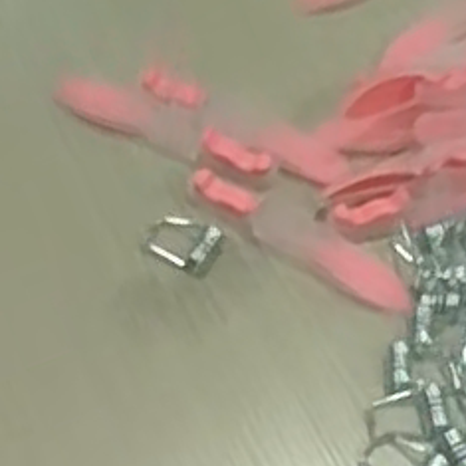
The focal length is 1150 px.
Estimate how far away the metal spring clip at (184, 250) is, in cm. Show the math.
Edge pixels: (150, 227), (218, 256)
Actual size ≈ 2.3 cm
Size in the image = √((218 − 150)² + (256 − 227)²) = 74 px
Depth = focal length × actual size ÷ size in the image = 1150 × 2.3 ÷ 74 = 35.7 cm
